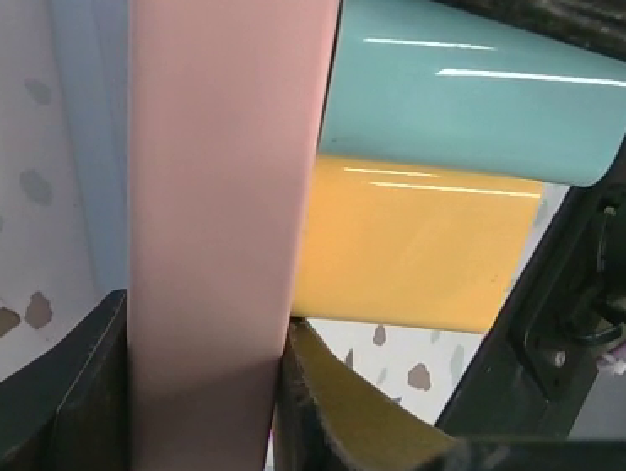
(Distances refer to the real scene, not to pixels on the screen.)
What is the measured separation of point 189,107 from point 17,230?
0.104 metres

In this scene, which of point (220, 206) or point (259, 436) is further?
point (259, 436)

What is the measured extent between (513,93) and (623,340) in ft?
1.392

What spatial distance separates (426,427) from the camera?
0.080 metres

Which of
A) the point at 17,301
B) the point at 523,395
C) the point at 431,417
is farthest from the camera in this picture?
the point at 523,395

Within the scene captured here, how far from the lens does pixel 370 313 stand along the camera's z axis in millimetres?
128

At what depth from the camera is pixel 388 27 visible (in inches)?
3.69

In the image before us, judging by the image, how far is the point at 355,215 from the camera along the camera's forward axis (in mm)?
118

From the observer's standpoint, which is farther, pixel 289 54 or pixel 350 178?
pixel 350 178

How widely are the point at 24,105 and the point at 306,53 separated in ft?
0.360

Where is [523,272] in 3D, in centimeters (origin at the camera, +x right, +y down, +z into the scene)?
(11.6, 2.0, 38.1)

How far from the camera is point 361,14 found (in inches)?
3.68

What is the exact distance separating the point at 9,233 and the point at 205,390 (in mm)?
88

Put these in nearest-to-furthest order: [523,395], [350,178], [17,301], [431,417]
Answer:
[350,178]
[17,301]
[431,417]
[523,395]

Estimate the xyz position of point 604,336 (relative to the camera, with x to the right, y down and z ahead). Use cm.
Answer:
(17.7, 6.1, 42.6)

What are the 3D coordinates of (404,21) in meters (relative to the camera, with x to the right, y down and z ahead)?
(0.013, -0.030, 0.093)

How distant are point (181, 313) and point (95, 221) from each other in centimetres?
8.7

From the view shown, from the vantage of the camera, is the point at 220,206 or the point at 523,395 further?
the point at 523,395

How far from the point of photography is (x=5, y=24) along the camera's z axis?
160 millimetres

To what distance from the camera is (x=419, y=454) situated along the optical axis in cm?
6.9

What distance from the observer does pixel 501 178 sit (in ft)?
0.377

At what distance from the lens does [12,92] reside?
0.165 m

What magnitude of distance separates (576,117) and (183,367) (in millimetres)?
74
